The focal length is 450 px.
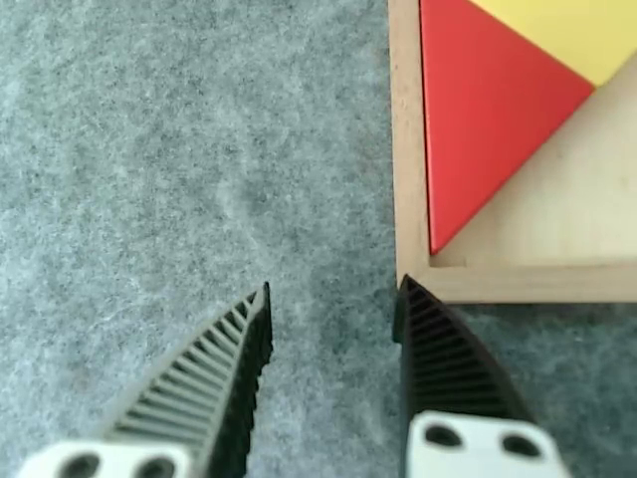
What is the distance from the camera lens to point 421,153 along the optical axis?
0.455 feet

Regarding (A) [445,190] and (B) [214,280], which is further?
(B) [214,280]

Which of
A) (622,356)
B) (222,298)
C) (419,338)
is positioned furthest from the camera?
(222,298)

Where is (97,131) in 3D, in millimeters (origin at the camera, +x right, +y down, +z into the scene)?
(-86, -42, 176)

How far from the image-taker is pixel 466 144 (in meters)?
0.136

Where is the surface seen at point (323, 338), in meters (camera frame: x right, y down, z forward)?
(0.002, 0.032, 0.145)

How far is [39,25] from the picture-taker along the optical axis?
7.56 inches

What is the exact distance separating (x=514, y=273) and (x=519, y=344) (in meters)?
0.021

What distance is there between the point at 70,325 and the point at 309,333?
0.295ft

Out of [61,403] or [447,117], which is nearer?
[447,117]

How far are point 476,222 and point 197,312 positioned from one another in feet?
0.319

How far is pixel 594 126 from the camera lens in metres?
0.137

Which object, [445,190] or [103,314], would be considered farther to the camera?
[103,314]

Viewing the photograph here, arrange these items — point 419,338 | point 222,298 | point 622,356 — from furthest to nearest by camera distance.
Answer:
point 222,298 → point 622,356 → point 419,338

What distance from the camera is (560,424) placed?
0.419ft

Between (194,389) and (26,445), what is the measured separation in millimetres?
116

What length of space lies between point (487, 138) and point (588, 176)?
1.28 inches

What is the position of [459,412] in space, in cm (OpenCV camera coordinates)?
(2.5, 3.0, 7.8)

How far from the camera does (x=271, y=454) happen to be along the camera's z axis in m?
0.141

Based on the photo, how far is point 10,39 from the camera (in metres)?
0.194

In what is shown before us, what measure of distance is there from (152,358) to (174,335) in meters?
0.011

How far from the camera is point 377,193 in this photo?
0.491 feet

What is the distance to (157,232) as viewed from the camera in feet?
0.539
